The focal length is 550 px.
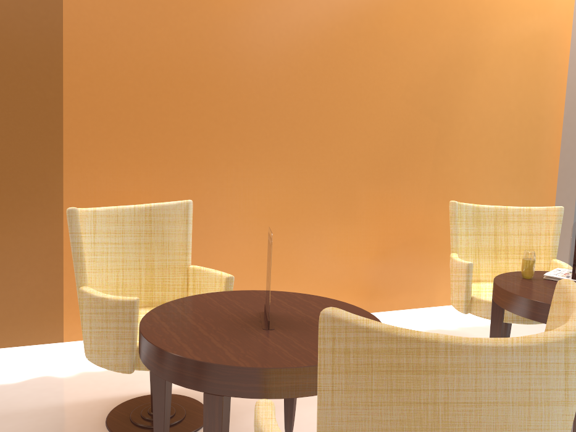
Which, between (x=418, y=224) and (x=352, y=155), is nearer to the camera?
(x=352, y=155)

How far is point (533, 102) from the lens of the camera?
15.0 feet

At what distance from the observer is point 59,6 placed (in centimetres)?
305

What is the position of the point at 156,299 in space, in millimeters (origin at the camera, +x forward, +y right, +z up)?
(2864, -686, -436)

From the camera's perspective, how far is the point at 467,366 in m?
0.93

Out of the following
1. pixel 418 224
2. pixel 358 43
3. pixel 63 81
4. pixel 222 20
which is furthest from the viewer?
pixel 418 224

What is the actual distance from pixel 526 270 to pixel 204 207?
1.95m

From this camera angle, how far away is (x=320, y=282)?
396 cm

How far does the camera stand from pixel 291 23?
3.62 m

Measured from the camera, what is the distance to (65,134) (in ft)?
10.3

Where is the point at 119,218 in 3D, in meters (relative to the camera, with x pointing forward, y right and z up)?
(2.74, -0.84, -0.01)

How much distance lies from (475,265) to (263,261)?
1452mm

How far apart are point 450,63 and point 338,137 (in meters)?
1.13

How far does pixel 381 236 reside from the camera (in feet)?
13.5

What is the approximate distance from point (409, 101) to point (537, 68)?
4.34ft

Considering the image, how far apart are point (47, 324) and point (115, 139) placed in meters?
1.16

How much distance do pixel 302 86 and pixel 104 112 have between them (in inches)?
51.2

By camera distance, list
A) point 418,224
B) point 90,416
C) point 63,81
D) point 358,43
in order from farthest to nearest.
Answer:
point 418,224
point 358,43
point 63,81
point 90,416

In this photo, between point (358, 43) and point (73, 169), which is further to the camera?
point (358, 43)

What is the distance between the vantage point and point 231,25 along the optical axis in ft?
11.3

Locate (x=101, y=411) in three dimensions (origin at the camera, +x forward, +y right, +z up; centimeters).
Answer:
(267, -91, -95)

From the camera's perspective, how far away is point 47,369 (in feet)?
10.3
